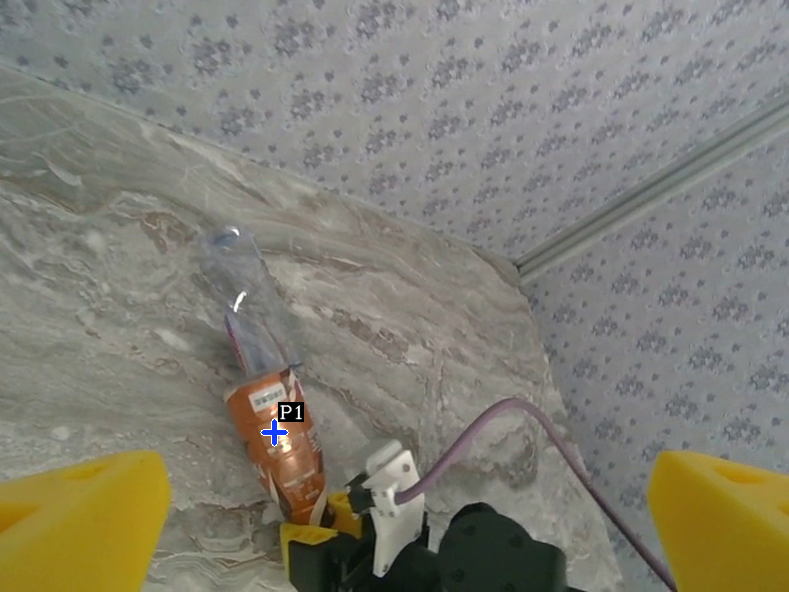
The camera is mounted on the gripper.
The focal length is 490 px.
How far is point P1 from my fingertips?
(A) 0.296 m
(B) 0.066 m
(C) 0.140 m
(A)
